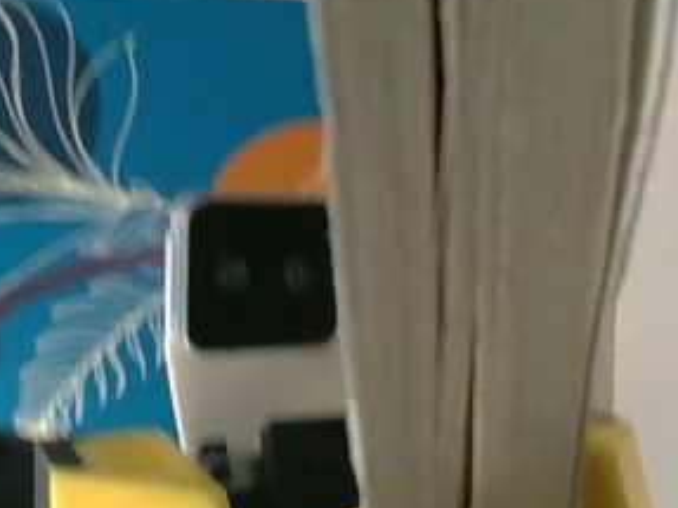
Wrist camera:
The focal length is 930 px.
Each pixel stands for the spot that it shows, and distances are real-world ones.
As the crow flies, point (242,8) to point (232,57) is 42 mm.
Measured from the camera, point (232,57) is 764 mm away.
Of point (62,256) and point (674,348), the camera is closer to point (674,348).
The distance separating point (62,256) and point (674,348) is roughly 464 mm.
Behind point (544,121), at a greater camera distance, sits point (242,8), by 721 mm.
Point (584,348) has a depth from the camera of 52 mm.
